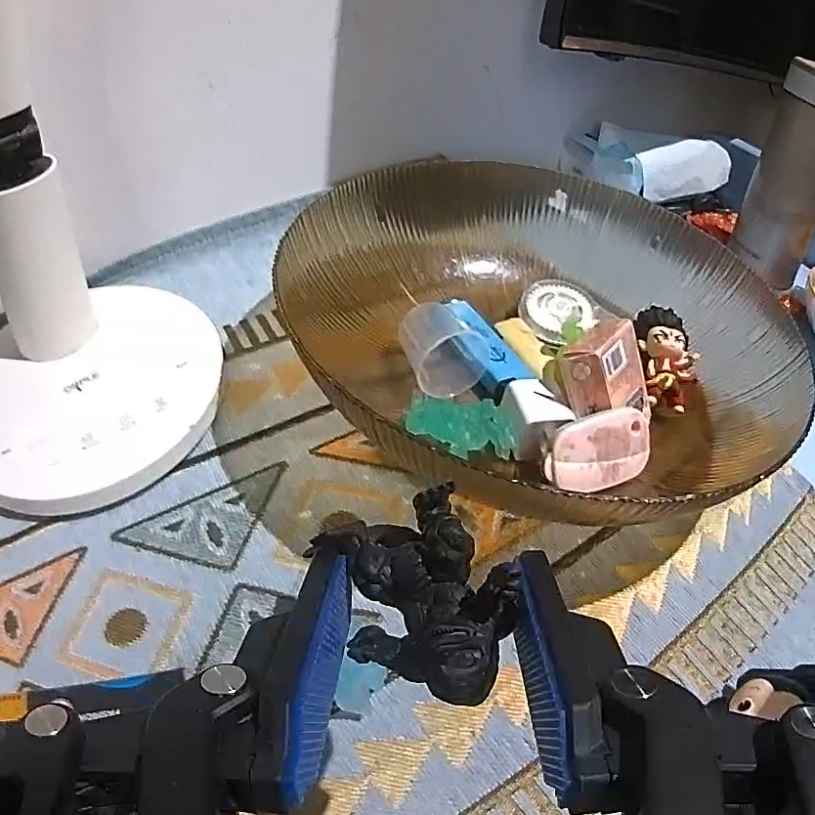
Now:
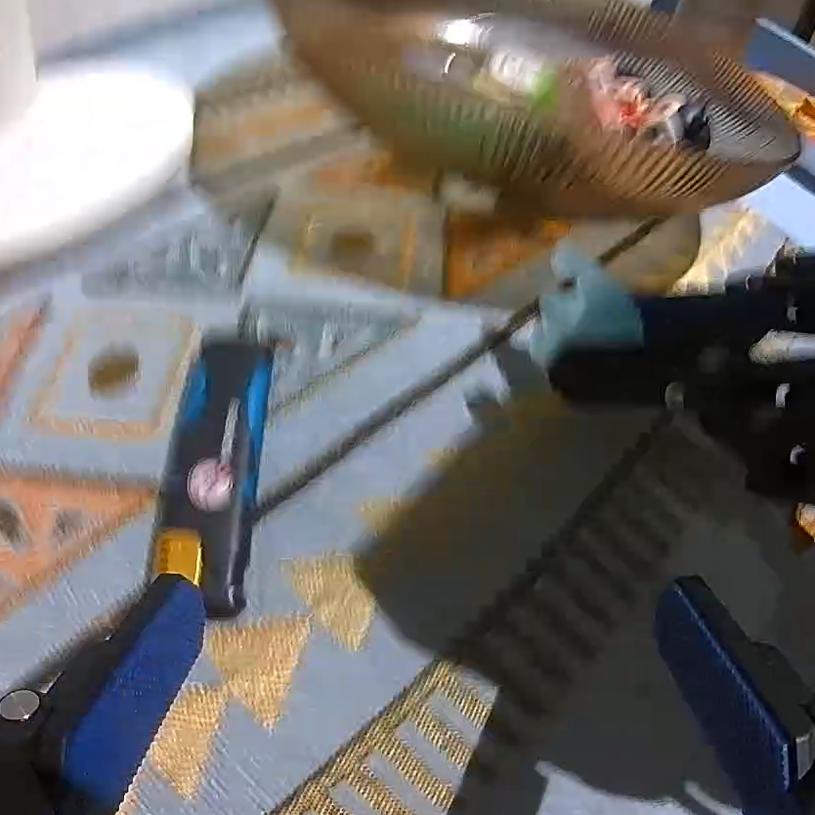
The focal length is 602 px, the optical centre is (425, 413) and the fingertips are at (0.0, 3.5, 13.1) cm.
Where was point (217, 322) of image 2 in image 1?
[209, 601]
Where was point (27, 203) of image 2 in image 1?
[70, 457]
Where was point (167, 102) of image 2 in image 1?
[201, 351]
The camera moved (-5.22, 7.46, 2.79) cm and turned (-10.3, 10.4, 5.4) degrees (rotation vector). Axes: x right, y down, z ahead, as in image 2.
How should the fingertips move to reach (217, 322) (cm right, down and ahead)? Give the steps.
Same point in image 1: (209, 601)
Lens distortion: too large to triangulate
Depth ~ 18.3 cm
Right of the camera ~ -6.7 cm
Down from the camera ~ -2.9 cm
Offset = (right, down, depth) - fingertips = (-6.7, -2.9, 18.3) - (0.0, 3.5, 13.1) = (-6.7, -6.4, 5.2) cm
Between the fingers? no
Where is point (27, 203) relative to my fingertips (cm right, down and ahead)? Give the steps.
Same point in image 1: (70, 457)
Lens distortion: too large to triangulate
Depth ~ 17.7 cm
Right of the camera ~ -14.7 cm
Down from the camera ~ -7.8 cm
Offset = (right, down, depth) - fingertips = (-14.7, -7.8, 17.7) - (0.0, 3.5, 13.1) = (-14.7, -11.3, 4.6) cm
Between the fingers? no
